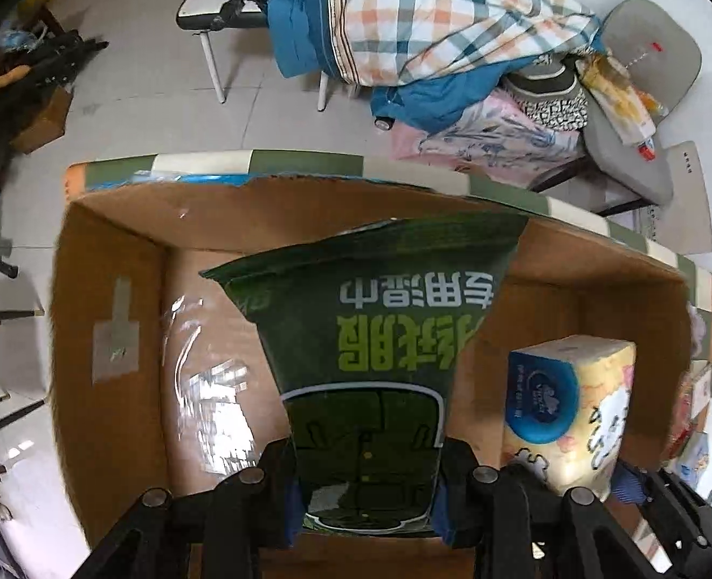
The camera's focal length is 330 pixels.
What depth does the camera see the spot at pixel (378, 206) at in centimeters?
12.3 cm
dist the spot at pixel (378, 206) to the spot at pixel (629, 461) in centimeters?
23.8 cm
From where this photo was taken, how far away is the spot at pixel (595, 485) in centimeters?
9.5 cm
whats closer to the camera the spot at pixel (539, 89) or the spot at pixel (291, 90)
the spot at pixel (539, 89)
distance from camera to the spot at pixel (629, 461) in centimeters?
14.9 cm
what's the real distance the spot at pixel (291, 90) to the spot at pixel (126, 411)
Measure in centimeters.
109.6 cm
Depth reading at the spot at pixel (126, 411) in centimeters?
14.9 cm
